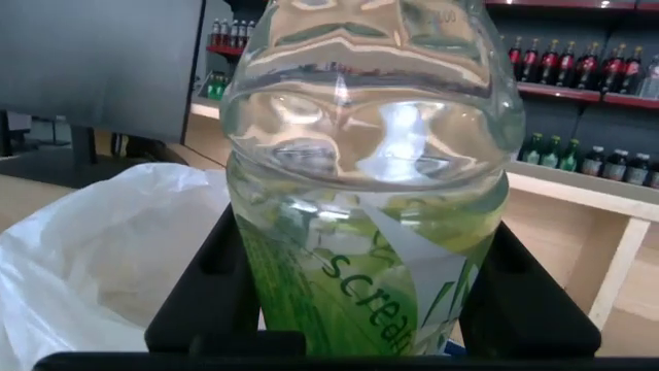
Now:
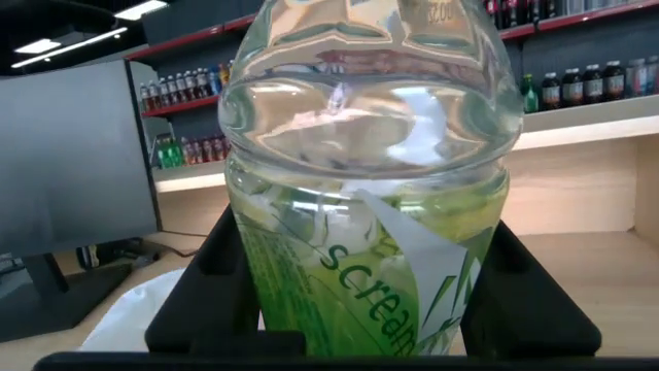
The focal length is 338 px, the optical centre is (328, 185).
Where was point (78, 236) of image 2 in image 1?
[118, 124]
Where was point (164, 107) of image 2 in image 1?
[228, 47]
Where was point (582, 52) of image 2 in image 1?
[636, 137]
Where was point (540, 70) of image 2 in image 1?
[591, 141]
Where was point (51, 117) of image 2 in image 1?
[131, 22]
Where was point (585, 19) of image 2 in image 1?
[651, 106]
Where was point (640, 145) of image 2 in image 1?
[596, 222]
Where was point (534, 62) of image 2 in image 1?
[589, 131]
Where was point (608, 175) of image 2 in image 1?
[562, 239]
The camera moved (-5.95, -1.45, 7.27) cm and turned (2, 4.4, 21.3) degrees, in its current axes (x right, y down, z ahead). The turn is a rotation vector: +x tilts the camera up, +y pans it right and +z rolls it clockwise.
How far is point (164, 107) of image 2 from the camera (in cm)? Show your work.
Same point in image 1: (228, 47)
Lens distortion: small
With the camera's turn undone = (228, 47) rotated by (-2, -4.4, -21.3) degrees = (158, 107)
Parallax in x = 158 - 164 = -6 px, too small to triangulate
Depth ~ 205.7 cm
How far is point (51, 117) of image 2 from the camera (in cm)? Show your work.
Same point in image 1: (131, 22)
Lens distortion: small
With the camera's turn undone = (131, 22) rotated by (-2, -4.4, -21.3) degrees = (51, 118)
Parallax in y = 118 - 117 = 1 px, too small to triangulate
Depth ~ 51.9 cm
